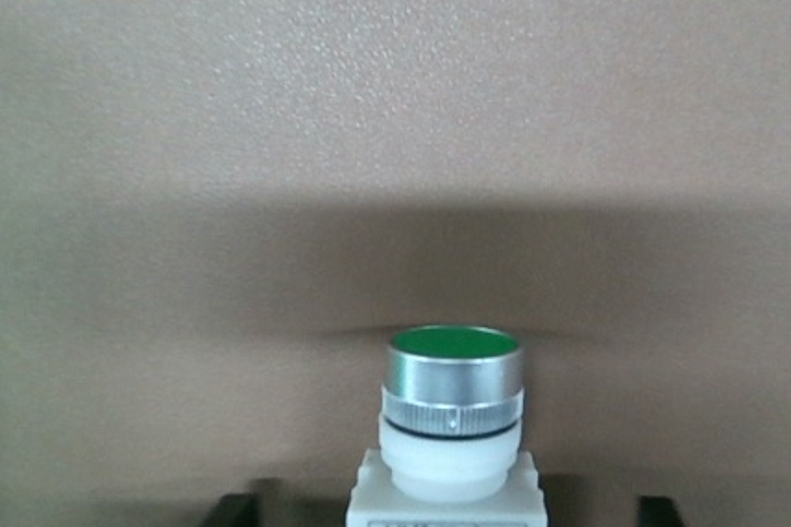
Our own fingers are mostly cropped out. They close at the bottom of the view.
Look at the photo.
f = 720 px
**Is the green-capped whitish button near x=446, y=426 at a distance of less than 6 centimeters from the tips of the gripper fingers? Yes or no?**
yes

